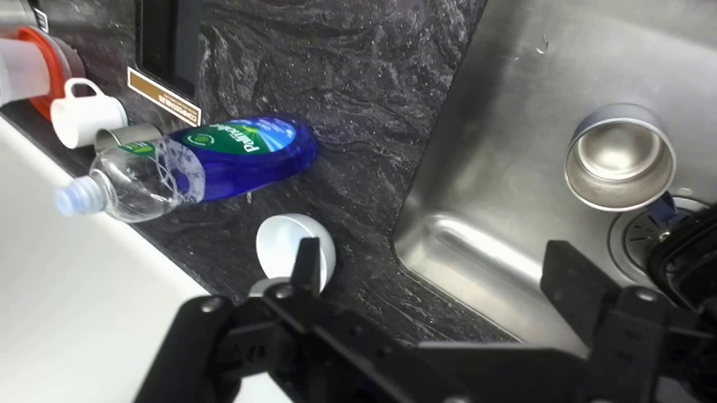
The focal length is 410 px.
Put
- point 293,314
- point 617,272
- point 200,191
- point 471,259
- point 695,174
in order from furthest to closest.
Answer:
point 471,259
point 617,272
point 695,174
point 200,191
point 293,314

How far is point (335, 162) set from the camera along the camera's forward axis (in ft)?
1.69

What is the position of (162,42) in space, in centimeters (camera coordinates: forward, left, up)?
(63.8, 30.3, 25.1)

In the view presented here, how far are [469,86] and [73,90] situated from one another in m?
0.68

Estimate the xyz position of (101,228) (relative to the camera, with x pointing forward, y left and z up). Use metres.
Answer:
(0.772, 0.481, -0.047)

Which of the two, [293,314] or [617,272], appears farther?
[617,272]

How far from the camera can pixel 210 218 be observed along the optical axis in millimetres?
697

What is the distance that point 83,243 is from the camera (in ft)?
2.44

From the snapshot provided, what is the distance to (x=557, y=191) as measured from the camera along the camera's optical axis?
514 mm

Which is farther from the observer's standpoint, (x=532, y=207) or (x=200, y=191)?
(x=532, y=207)

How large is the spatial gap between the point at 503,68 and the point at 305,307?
48.1 cm

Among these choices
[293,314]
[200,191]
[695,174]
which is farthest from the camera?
[695,174]

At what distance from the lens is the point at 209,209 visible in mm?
691

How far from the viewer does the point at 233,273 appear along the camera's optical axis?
0.71 metres

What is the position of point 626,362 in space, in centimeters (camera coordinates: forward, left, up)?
(8.2, -5.3, -3.2)

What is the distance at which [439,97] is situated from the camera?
0.42 meters

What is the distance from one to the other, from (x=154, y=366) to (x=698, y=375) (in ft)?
0.46

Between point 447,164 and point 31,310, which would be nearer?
point 447,164

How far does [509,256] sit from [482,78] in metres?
0.24

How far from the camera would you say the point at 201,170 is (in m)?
0.38

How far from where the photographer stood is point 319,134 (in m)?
0.52

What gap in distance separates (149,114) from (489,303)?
2.045 feet

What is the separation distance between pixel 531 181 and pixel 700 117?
176mm
